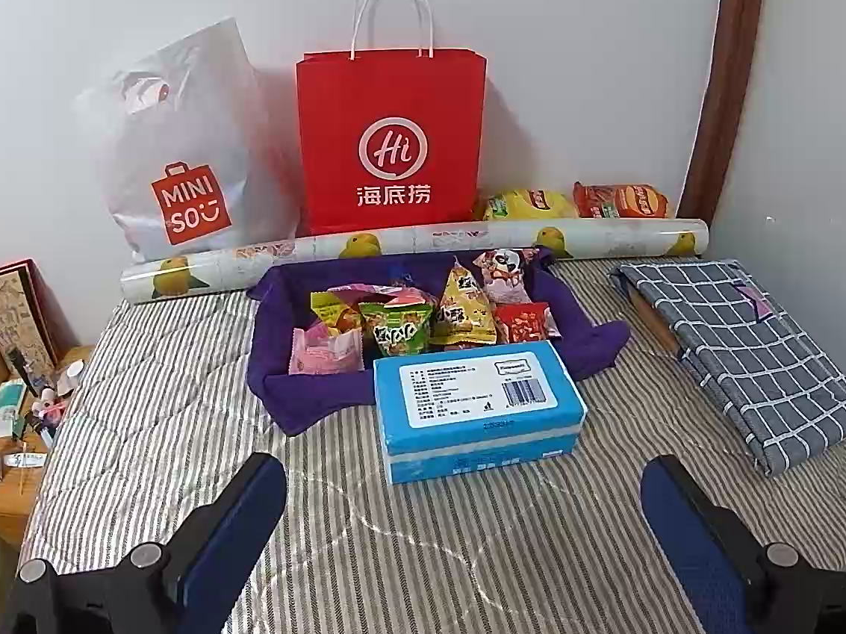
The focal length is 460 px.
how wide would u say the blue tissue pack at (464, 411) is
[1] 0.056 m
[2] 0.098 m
2
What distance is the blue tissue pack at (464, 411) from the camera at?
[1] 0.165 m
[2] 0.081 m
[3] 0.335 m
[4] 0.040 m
3
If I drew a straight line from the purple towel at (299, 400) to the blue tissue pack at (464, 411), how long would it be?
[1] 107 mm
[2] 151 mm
2
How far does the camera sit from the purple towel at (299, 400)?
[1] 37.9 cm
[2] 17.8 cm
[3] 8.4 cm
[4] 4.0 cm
1
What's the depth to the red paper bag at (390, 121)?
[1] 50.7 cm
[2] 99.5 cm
1
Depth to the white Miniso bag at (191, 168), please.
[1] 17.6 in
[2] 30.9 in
1
